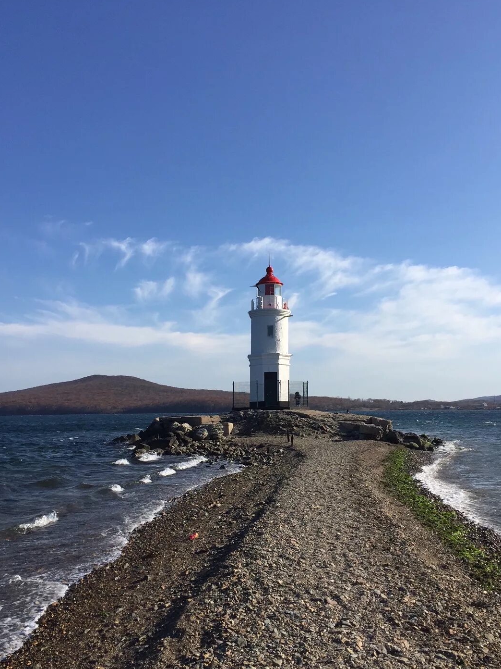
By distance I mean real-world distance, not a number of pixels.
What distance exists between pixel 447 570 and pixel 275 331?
27658 mm

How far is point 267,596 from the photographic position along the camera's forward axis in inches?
282

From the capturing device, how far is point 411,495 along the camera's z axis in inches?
637

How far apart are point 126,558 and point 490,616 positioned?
21.4 ft

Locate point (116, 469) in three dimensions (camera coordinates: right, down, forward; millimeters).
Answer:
(-6032, 6162, 24281)

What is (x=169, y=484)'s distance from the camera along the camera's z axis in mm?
19524

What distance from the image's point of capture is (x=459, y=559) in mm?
9882

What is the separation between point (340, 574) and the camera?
812 centimetres

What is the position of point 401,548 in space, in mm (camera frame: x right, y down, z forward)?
(2832, 4007, 9874)

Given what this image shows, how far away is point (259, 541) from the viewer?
977 centimetres

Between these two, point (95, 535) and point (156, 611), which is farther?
point (95, 535)

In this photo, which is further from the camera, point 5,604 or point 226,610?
point 5,604

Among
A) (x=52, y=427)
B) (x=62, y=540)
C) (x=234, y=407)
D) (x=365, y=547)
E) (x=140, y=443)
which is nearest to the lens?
(x=365, y=547)

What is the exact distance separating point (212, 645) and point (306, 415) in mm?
28096

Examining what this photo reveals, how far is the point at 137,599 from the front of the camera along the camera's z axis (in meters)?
8.12

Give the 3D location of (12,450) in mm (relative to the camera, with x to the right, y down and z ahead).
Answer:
(-16468, 8124, 37437)

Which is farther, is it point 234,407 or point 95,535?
point 234,407

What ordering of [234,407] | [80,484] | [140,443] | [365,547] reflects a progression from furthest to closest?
1. [234,407]
2. [140,443]
3. [80,484]
4. [365,547]

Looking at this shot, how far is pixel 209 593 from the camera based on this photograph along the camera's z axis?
747 cm

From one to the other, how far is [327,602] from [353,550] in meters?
2.64

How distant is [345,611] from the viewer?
6.77m

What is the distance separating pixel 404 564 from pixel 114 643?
4838 millimetres

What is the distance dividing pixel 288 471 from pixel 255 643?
13.6 m
